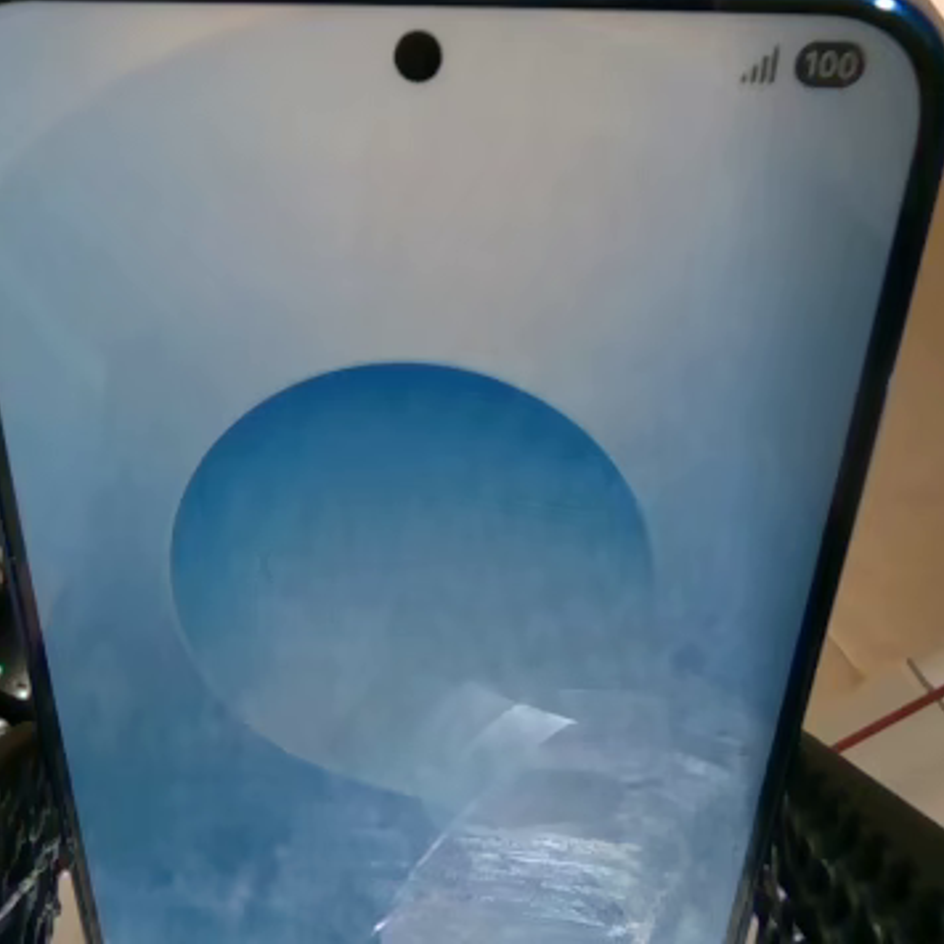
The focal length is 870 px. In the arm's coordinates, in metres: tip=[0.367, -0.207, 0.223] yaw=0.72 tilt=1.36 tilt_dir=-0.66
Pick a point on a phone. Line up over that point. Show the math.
Phone: pixel (433, 263)
Going straight down, the gripper lands at: (411, 772)
Offset right in the picture ≈ 0.037 m
Offset up in the picture ≈ 0.018 m
Picture right, in the arm's axes = (cos(yaw), sin(yaw)) = (cos(0.72), sin(0.72)) = (0.752, 0.659)
Picture up, in the arm's axes = (-sin(yaw), cos(yaw)) = (-0.659, 0.752)
Move = offset right · picture right + offset up · picture up = 0.037 · (0.752, 0.659) + 0.018 · (-0.659, 0.752) = (0.016, 0.038) m
Target = tip + move = (0.367, -0.207) + (0.016, 0.038) = (0.383, -0.169) m
Length of the move = √(0.016² + 0.038²) = 0.041 m
Lined up to begin with (within 0.02 m)? 0.041 ≥ 0.02, so no
